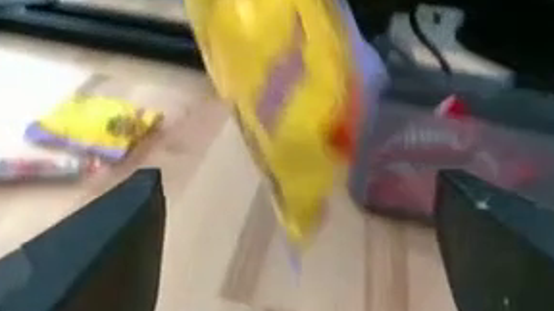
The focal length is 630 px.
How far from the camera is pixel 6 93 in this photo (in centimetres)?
49.0

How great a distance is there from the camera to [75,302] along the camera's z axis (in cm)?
6.6

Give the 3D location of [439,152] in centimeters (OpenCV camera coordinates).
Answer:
(9.8, -0.3, 38.6)

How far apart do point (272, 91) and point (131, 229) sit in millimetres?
36

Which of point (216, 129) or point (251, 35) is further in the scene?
point (216, 129)

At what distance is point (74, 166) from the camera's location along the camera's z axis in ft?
1.362

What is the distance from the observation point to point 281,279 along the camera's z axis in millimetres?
350

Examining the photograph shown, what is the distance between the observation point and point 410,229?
0.406 metres

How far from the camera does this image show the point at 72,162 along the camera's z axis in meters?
0.418

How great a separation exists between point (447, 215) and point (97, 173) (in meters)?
0.342

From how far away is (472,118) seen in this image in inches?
19.55

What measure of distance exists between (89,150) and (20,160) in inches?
1.83

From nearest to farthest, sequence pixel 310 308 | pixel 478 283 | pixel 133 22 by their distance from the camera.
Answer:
pixel 478 283 < pixel 310 308 < pixel 133 22

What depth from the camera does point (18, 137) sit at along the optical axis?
43.9cm

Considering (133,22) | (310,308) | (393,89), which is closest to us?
(310,308)

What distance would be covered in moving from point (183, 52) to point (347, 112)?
492 mm

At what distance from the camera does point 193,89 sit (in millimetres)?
541

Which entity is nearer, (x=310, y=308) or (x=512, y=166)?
(x=310, y=308)

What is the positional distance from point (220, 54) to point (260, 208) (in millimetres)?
300

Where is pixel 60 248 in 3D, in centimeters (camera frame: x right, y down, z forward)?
(-2.6, 1.1, 7.4)

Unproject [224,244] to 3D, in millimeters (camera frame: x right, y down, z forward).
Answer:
(-31, 51, 369)

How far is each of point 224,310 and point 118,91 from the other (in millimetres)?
259

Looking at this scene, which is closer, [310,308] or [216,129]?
[310,308]
